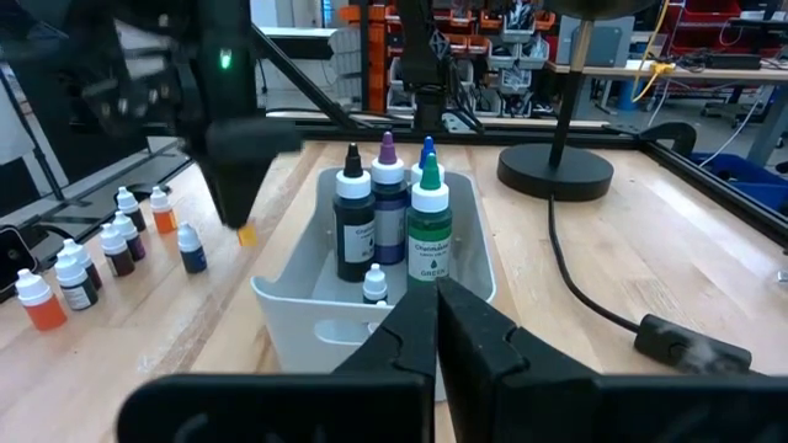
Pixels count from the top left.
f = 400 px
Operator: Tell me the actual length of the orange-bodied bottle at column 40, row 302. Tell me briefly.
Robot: Approximately 4.9 centimeters.
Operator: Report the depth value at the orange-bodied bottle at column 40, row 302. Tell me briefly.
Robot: Around 29.0 centimeters.
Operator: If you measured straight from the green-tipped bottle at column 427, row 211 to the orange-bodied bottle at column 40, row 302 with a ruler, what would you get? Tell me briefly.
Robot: Somewhere around 29.0 centimeters.
